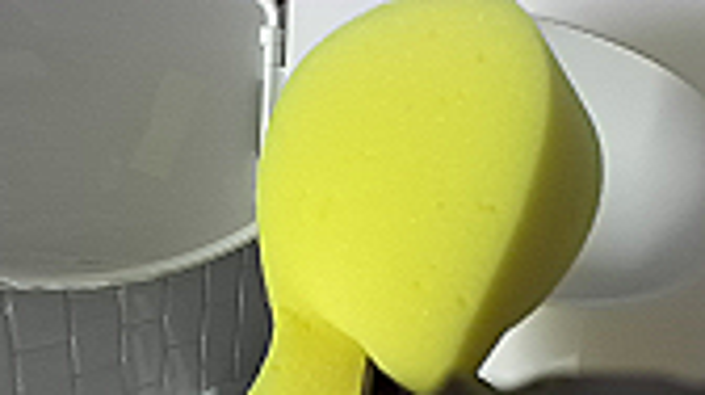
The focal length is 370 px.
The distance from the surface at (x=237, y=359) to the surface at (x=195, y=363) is 0.104 m.
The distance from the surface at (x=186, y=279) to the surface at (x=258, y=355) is 0.306 m.
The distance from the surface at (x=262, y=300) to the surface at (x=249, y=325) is 0.073 m.
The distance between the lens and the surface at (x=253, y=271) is 0.879 m.
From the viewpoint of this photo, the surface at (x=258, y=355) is 0.954 m away.
